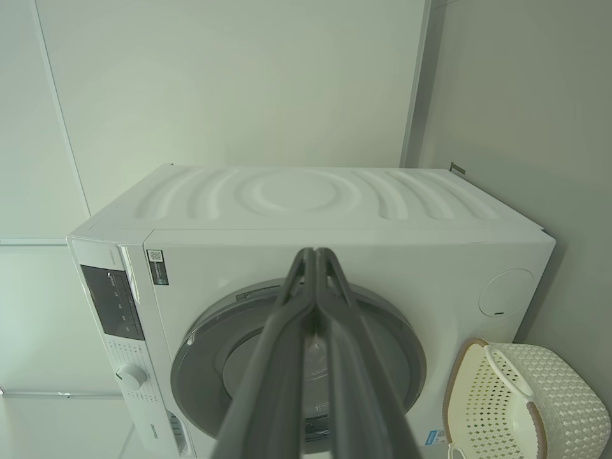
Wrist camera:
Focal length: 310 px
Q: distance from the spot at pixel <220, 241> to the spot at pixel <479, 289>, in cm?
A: 46.1 cm
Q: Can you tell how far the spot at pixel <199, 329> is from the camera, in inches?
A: 19.8 in
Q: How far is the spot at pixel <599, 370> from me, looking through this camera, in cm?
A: 43.4 cm
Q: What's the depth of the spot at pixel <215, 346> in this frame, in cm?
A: 53.2 cm
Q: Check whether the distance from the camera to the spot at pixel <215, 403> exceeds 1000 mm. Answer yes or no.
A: no
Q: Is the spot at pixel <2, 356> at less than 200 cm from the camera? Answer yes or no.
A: yes
